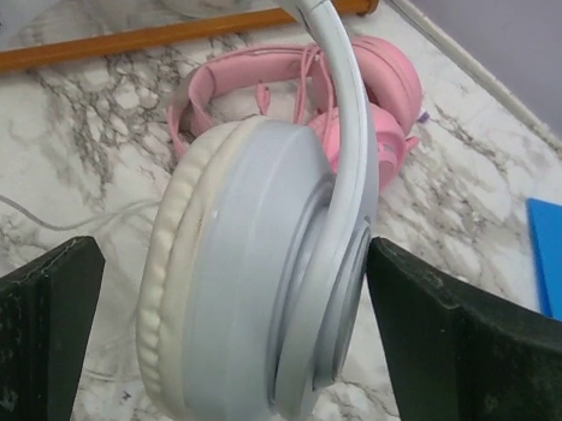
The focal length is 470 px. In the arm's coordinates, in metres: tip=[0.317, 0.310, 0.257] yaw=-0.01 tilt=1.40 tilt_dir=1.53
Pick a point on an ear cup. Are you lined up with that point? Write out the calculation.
Ear cup: at (199, 176)
Where the gripper would land, going straight down: (230, 250)
Error right in the picture ≈ -0.013 m
Error up in the picture ≈ 0.002 m
Picture right, in the arm's axes = (cos(yaw), sin(yaw)) = (cos(-0.01), sin(-0.01)) = (1.000, -0.010)
Picture up, in the arm's axes = (-sin(yaw), cos(yaw)) = (0.010, 1.000)
Move = error right · picture right + error up · picture up = -0.013 · (1.000, -0.010) + 0.002 · (0.010, 1.000) = (-0.013, 0.002) m
Target = tip + move = (0.317, 0.310) + (-0.013, 0.002) = (0.304, 0.312) m
Length of the move = √((-0.013)² + 0.002²) = 0.013 m
Lined up (within 0.02 m)? 0.013 < 0.02, so yes
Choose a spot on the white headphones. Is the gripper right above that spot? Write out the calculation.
White headphones: at (252, 282)
Where the gripper would land, going straight down: (230, 250)
Error right in the picture ≈ 0.000 m
Error up in the picture ≈ -0.023 m
Picture right, in the arm's axes = (cos(yaw), sin(yaw)) = (cos(-0.01), sin(-0.01)) = (1.000, -0.010)
Picture up, in the arm's axes = (-sin(yaw), cos(yaw)) = (0.010, 1.000)
Move = error right · picture right + error up · picture up = 0.000 · (1.000, -0.010) + (-0.023) · (0.010, 1.000) = (0.000, -0.023) m
Target = tip + move = (0.317, 0.310) + (0.000, -0.023) = (0.317, 0.287) m
Length of the move = √(0.000² + (-0.023)²) = 0.023 m
Lined up (within 0.02 m)? 0.023 ≥ 0.02, so no
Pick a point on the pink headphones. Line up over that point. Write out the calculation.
Pink headphones: at (388, 73)
Where the gripper would land, going straight down: (230, 250)
Error right in the picture ≈ 0.143 m
Error up in the picture ≈ 0.217 m
Picture right, in the arm's axes = (cos(yaw), sin(yaw)) = (cos(-0.01), sin(-0.01)) = (1.000, -0.010)
Picture up, in the arm's axes = (-sin(yaw), cos(yaw)) = (0.010, 1.000)
Move = error right · picture right + error up · picture up = 0.143 · (1.000, -0.010) + 0.217 · (0.010, 1.000) = (0.145, 0.216) m
Target = tip + move = (0.317, 0.310) + (0.145, 0.216) = (0.462, 0.526) m
Length of the move = √(0.145² + 0.216²) = 0.260 m
Lined up before the move (within 0.02 m)? 0.260 ≥ 0.02, so no
